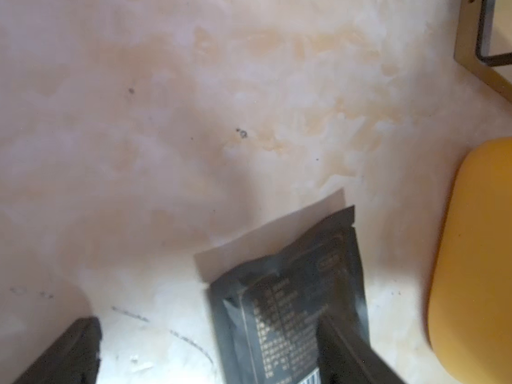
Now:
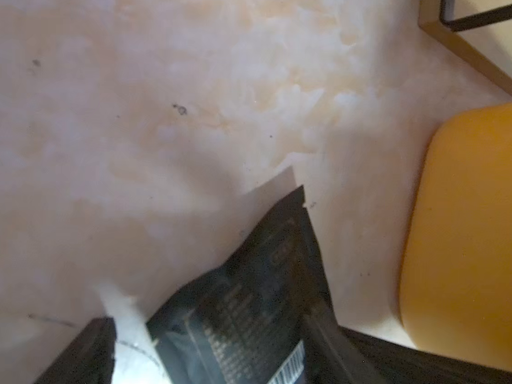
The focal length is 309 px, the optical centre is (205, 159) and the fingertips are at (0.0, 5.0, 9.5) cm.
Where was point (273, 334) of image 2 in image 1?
[309, 336]
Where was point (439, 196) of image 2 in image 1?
[469, 222]
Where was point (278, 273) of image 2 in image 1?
[322, 279]
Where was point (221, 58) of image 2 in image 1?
[278, 88]
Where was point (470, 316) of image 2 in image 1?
[498, 340]
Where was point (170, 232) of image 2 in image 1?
[228, 242]
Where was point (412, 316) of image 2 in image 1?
[439, 337]
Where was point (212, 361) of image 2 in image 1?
[255, 340]
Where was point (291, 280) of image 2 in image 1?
[333, 289]
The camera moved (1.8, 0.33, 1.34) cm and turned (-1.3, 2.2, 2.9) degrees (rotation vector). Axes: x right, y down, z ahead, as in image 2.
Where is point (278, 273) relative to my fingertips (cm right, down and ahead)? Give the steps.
Match in image 1: (322, 279)
Lens distortion: small
Corrected for the turn = (322, 279) rotated by (1.3, -2.2, -2.9) degrees = (313, 264)
Disparity in x = 313 − 278 = 35 px
Pixels from centre = 313 − 205 = 108 px
Depth = (focal length × move right − pixels from centre × move ahead) / disparity = (309 × 1.8 − 108 × 1.34) / 35 = (556.2 − 144.72) / 35 = 411.48 / 35 = 11.8 cm
Right of the camera ≈ 2.8 cm
Down from the camera ≈ 4.0 cm
From the fingertips = (right, down, depth) − fingertips = (2.8, 4.0, 11.8) − (0.0, 5.0, 9.5) = (2.8, -1.0, 2.3) cm
Between the fingers? no
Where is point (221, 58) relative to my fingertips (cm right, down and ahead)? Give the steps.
Match in image 1: (278, 88)
Lens distortion: small
Corrected for the turn = (278, 88) rotated by (1.3, -2.2, -2.9) degrees = (262, 78)
Disparity in x = 262 − 221 = 41 px
Pixels from centre = 262 − 205 = 57 px
Depth = (focal length × move right − pixels from centre × move ahead) / disparity = (309 × 1.8 − 57 × 1.34) / 41 = (556.2 − 76.38) / 41 = 479.82 / 41 = 11.7 cm
Right of the camera ≈ 0.6 cm
Down from the camera ≈ -3.6 cm
From the fingertips = (right, down, depth) − fingertips = (0.6, -3.6, 11.7) − (0.0, 5.0, 9.5) = (0.6, -8.6, 2.2) cm
Between the fingers? no
